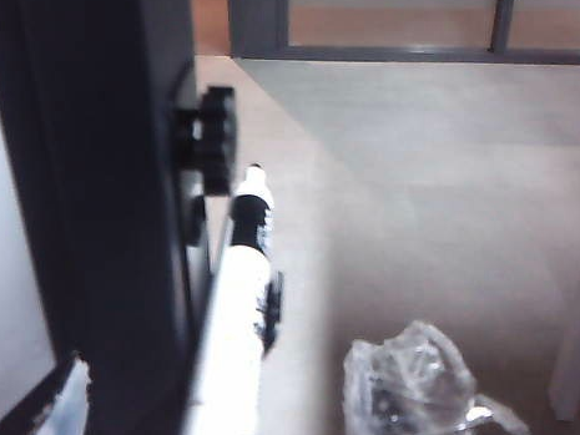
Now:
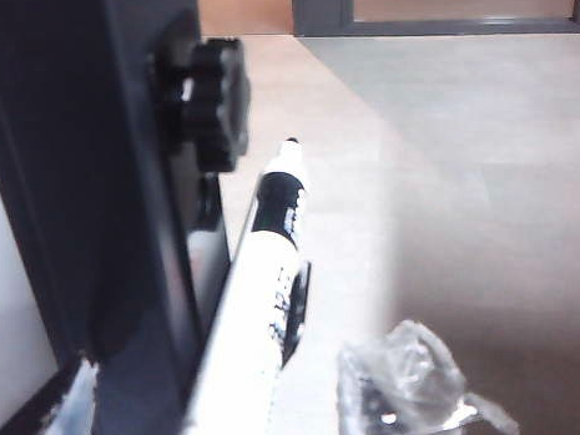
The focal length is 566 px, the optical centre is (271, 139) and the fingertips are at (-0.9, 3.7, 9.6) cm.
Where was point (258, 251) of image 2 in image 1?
[237, 262]
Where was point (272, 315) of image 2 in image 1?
[255, 316]
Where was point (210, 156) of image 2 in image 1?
[211, 183]
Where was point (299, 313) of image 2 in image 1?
[275, 315]
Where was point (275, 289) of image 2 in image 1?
[255, 295]
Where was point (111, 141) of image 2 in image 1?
[140, 169]
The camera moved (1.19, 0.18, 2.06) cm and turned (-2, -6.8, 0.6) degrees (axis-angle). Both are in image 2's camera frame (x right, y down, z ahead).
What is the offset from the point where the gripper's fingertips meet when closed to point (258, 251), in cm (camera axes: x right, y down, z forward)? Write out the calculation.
In image 1: (237, 262)
Lens distortion: small
Corrected for the turn = (237, 262) rotated by (2, 6.8, -0.6) degrees = (305, 241)
Parallax in x = 305 - 258 = 47 px
Pixels from centre = 305 - 271 = 34 px
Depth = (focal length * move right - pixels from centre * move ahead) / parallax = (566 * 1.19 - 34 * 2.06) / 47 = (673.54 - 70.04) / 47 = 603.5 / 47 = 12.8 cm
Right of the camera = (x - centre x) * depth / focal length = (258 - 271) * 12.8 / 566 = -0.3 cm
Down from the camera = (y - centre y) * depth / focal length = (251 - 139) * 12.8 / 566 = 2.5 cm
Offset = (right, down, depth) - fingertips = (-0.3, 2.5, 12.8) - (-0.9, 3.7, 9.6) = (0.6, -1.2, 3.2) cm
Between the fingers? no
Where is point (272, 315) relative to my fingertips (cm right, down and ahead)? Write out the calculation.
In image 1: (255, 316)
Lens distortion: small
Corrected for the turn = (255, 316) rotated by (2, 6.8, -0.6) degrees = (324, 295)
Parallax in x = 324 - 272 = 52 px
Pixels from centre = 324 - 271 = 53 px
Depth = (focal length * move right - pixels from centre * move ahead) / parallax = (566 * 1.19 - 53 * 2.06) / 52 = (673.54 - 109.18) / 52 = 564.36 / 52 = 10.9 cm
Right of the camera = (x - centre x) * depth / focal length = (272 - 271) * 10.9 / 566 = 0.0 cm
Down from the camera = (y - centre y) * depth / focal length = (315 - 139) * 10.9 / 566 = 3.4 cm
Offset = (right, down, depth) - fingertips = (0.0, 3.4, 10.9) - (-0.9, 3.7, 9.6) = (0.9, -0.3, 1.3) cm
Between the fingers? maybe
